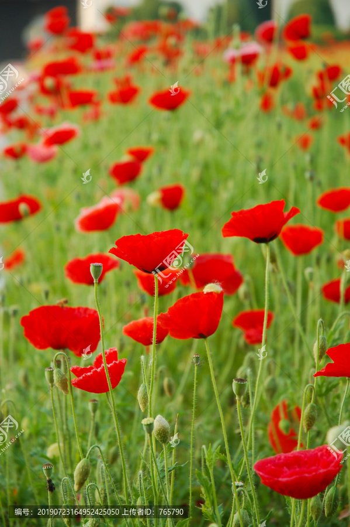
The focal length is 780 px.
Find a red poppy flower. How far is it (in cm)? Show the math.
Position in the image: (300, 471)
Endpoints: (260, 476), (342, 465)
Size in the image = √((342 − 260)² + (476 − 465)²) = 83 px
Actual size ≈ 6.7 cm
Distance from the camera = focal length × actual size / size in the image = 780 × 6.7 / 83 = 63.0 cm
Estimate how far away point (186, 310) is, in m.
0.705
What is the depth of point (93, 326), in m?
0.763
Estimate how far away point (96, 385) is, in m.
0.695
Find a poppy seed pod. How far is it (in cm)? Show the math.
Position in the image: (81, 474)
Endpoints: (76, 492), (86, 457)
Size in the image = √((86 − 76)² + (492 − 457)²) = 36 px
Actual size ≈ 3.2 cm
Distance from the camera = focal length × actual size / size in the image = 780 × 3.2 / 36 = 69.3 cm
